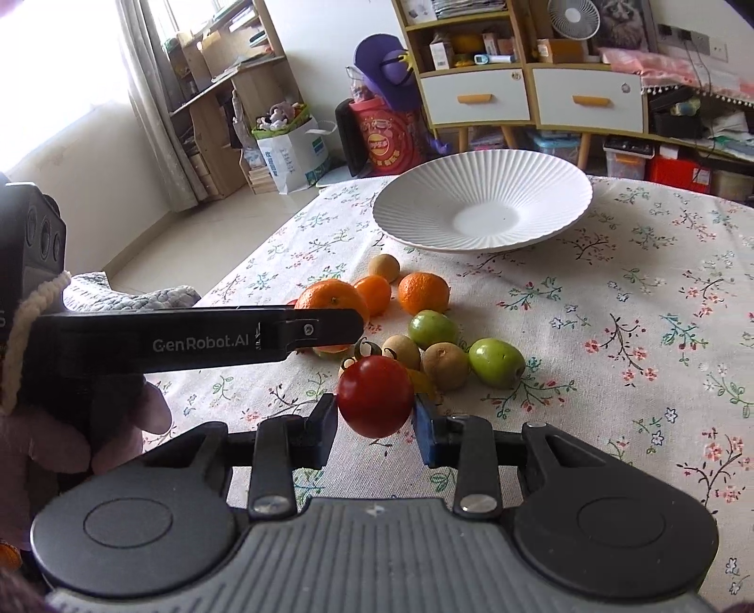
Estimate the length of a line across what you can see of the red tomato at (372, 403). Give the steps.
Real size ≈ 3.3 cm
Opposite edges: (364, 437), (385, 356)
Size in pixels = √((385 − 364)² + (437 − 356)²) = 84 px
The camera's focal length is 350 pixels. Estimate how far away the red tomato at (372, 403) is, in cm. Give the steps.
Distance from the camera = focal length × real size / size in pixels = 350 × 3.3 / 84 = 13.8 cm
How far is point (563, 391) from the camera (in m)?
0.18
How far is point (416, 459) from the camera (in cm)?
17.8
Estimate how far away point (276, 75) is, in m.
1.46
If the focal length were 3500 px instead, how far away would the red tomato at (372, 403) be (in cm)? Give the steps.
Distance from the camera = focal length × real size / size in pixels = 3500 × 3.3 / 84 = 137.5 cm
